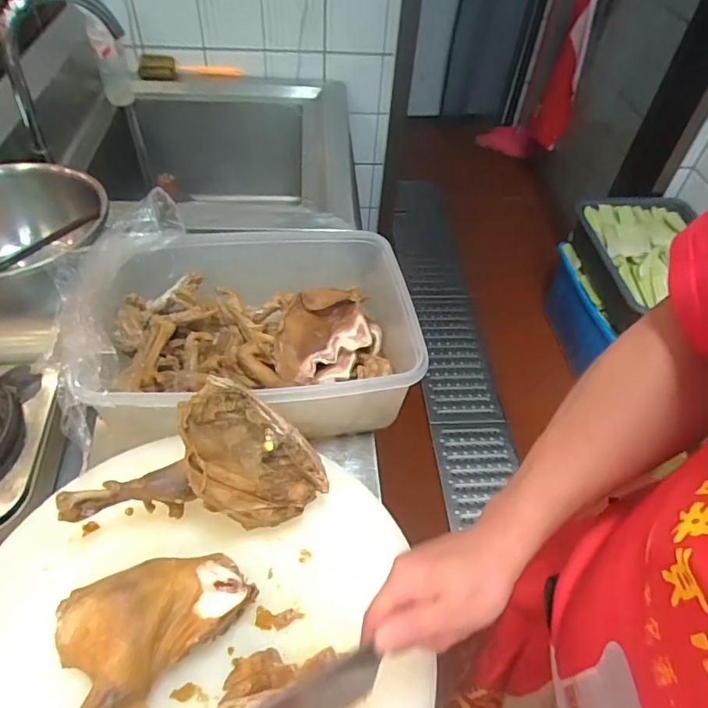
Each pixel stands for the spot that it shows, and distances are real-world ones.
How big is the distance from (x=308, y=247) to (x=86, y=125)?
1.042m

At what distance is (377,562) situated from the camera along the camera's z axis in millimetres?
511

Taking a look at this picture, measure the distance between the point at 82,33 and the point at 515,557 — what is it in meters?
1.451

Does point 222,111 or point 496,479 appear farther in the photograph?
point 496,479

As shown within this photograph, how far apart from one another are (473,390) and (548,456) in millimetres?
1375

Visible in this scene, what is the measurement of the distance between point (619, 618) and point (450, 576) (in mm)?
111

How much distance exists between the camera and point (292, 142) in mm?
1405

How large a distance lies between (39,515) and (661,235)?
1706mm

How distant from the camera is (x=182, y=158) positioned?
1.457m

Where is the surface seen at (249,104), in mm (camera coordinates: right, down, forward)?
(-274, -650, 1343)

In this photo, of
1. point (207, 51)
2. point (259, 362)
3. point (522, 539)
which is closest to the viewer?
point (522, 539)

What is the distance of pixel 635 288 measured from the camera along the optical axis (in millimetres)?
1443

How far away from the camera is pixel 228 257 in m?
0.738

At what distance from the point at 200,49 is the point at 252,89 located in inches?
7.67

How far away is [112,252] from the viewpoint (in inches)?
25.65

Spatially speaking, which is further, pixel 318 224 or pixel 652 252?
pixel 652 252

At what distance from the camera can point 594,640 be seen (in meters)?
0.317

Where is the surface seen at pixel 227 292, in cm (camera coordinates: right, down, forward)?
(-18.3, -8.8, 74.2)

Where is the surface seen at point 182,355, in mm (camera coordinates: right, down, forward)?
(-231, 2, 691)

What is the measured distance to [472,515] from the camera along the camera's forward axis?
1431mm

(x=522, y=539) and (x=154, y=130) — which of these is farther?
(x=154, y=130)

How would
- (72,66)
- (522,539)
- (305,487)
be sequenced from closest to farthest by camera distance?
(522,539) < (305,487) < (72,66)

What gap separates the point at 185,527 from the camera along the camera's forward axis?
0.528 meters
